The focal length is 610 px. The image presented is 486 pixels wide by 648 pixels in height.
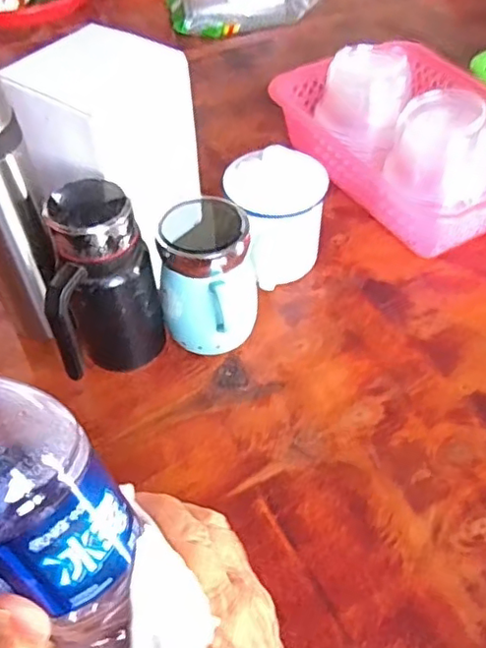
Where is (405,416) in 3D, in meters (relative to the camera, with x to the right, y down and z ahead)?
(0.138, 0.078, 0.507)

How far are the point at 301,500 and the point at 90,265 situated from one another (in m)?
0.238

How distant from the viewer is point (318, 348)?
56.0 centimetres

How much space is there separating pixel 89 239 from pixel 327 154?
334 millimetres

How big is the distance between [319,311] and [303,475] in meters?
0.177

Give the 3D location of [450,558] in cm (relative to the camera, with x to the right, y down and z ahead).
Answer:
(15.1, 17.1, 42.7)

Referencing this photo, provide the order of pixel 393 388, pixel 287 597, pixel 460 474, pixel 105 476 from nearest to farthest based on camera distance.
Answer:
1. pixel 105 476
2. pixel 287 597
3. pixel 460 474
4. pixel 393 388

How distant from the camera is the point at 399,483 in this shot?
467 mm

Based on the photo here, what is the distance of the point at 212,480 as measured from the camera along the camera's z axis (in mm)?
475

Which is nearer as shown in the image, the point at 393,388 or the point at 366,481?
the point at 366,481

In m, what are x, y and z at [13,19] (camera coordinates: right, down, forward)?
(-0.379, -0.502, 1.083)

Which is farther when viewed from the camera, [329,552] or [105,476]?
[329,552]

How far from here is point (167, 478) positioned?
478 mm

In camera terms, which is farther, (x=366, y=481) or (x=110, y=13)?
(x=110, y=13)

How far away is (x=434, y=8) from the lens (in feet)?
3.399

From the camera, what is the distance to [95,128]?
0.475m

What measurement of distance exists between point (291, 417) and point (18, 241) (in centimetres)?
26.3

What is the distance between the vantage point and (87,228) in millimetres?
447

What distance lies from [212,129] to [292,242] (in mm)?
285

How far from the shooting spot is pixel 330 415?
0.510 m

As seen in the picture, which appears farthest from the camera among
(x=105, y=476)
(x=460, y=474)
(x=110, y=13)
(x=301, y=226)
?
(x=110, y=13)

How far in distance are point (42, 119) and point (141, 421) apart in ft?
0.825

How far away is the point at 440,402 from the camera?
0.514 metres
